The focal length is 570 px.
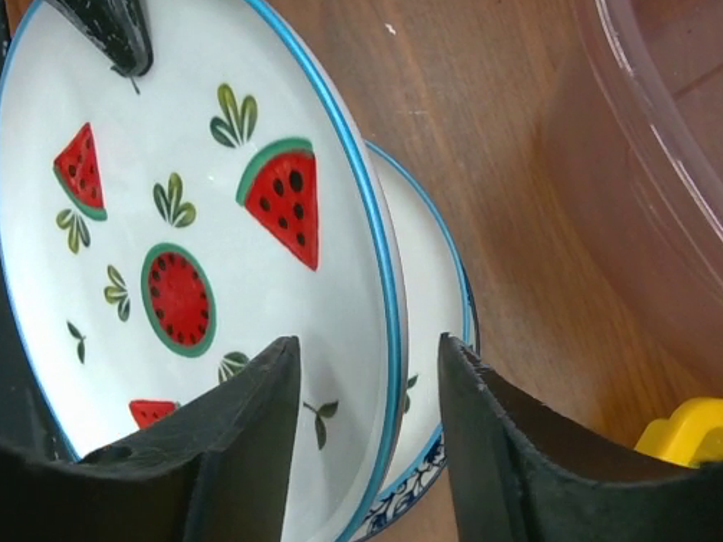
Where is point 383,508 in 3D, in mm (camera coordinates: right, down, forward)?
(11, 117, 276)

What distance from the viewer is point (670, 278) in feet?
1.008

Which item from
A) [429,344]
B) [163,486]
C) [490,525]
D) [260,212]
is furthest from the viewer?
[429,344]

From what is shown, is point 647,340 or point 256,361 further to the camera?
point 647,340

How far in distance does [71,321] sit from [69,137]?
78 millimetres

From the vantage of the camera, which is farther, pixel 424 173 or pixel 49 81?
pixel 424 173

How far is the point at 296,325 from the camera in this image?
164 millimetres

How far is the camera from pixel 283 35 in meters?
0.134

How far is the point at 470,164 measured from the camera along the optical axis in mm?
323

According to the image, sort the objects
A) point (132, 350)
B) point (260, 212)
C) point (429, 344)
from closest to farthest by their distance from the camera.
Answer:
1. point (260, 212)
2. point (132, 350)
3. point (429, 344)

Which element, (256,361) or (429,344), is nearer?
(256,361)

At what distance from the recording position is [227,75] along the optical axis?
0.159 meters

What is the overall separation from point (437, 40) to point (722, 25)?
168 millimetres

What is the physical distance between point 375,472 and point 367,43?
0.271 meters

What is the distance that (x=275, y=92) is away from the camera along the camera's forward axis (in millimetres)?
149

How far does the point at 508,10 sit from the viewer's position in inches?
13.22

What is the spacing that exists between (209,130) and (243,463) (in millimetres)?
112

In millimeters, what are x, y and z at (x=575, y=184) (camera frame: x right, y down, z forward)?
(121, -49, 318)

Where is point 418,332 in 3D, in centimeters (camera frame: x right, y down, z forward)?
(2.7, 2.9, 26.6)

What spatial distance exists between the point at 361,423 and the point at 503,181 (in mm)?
210

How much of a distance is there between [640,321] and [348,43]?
0.757 feet

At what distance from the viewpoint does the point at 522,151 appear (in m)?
0.323

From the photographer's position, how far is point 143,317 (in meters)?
0.214
